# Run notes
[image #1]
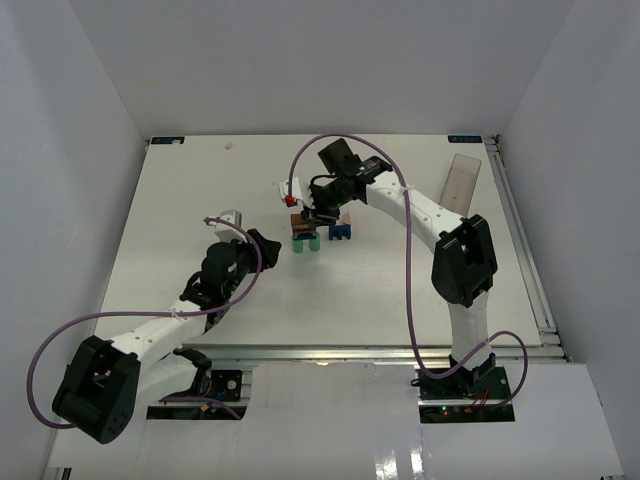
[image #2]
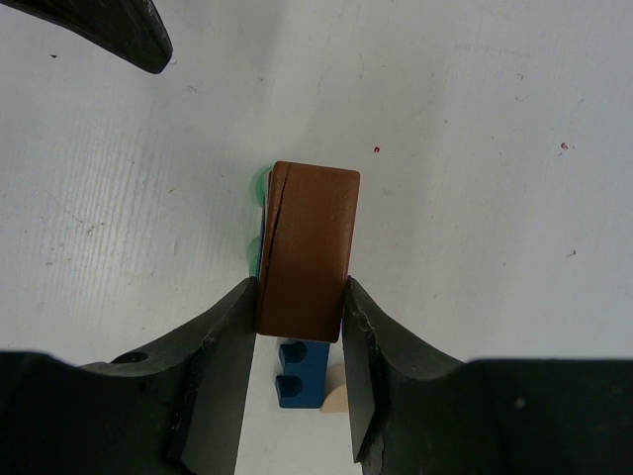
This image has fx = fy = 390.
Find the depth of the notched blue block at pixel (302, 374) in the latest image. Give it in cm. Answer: 26.3 cm.
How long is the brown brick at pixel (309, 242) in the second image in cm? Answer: 5.8 cm.
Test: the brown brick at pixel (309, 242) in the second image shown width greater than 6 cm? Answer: No.
